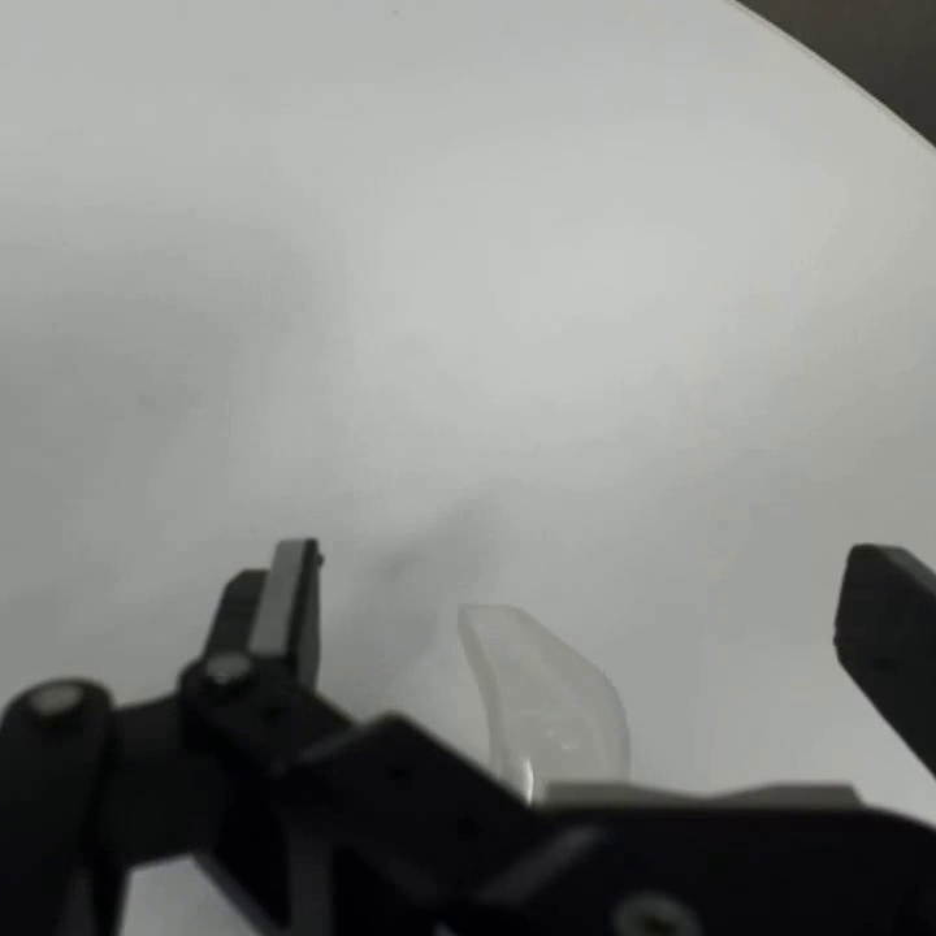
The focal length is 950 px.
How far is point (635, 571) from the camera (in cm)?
28.0
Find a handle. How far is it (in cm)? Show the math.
Pixel: (562, 714)
Opposite edges: (485, 711), (608, 679)
Apparent span = sqrt((608 - 485)^2 + (711 - 679)^2) = 127 px
True span: about 3.8 cm
Distance = focal length * true span / apparent span = 950 * 3.8 / 127 = 28.4 cm
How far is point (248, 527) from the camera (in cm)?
26.5
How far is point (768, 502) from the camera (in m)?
0.286
